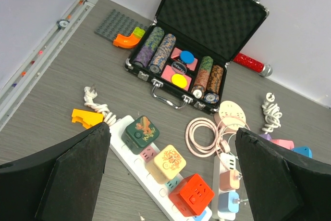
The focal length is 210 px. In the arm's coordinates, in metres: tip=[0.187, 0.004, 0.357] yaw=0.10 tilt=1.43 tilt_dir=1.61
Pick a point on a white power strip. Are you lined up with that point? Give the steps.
White power strip: at (134, 160)
Going straight down, the gripper lands at: (108, 196)
Offset right in the picture ≈ 0.039 m
Offset up in the picture ≈ 0.071 m
Picture right, in the arm's axes = (cos(yaw), sin(yaw)) = (cos(0.10), sin(0.10)) = (0.995, 0.100)
Picture up, in the arm's axes = (-sin(yaw), cos(yaw)) = (-0.100, 0.995)
Move = offset right · picture right + offset up · picture up = 0.039 · (0.995, 0.100) + 0.071 · (-0.100, 0.995) = (0.032, 0.075) m
Goal = tip + move = (0.187, 0.004) + (0.032, 0.075) = (0.219, 0.079) m
Length of the move = √(0.032² + 0.075²) = 0.082 m
Lined up (within 0.02 m)? 0.082 ≥ 0.02, so no
